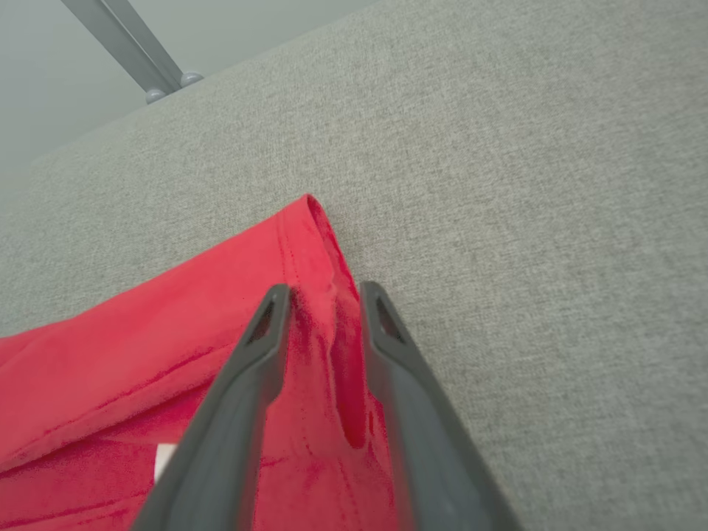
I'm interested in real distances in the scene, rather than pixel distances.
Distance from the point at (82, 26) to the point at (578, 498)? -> 69.2 cm
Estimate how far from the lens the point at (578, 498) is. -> 10.7 cm
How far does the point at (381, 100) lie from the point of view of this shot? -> 19.6 cm
